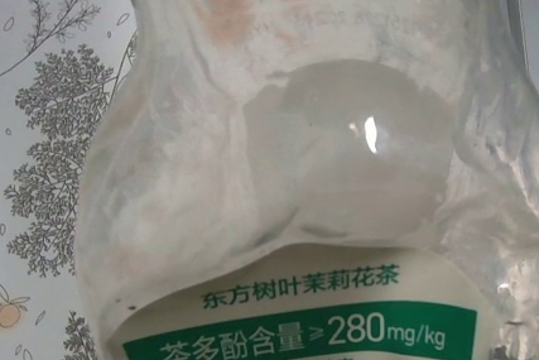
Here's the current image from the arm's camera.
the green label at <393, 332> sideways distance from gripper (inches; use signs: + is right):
0.3
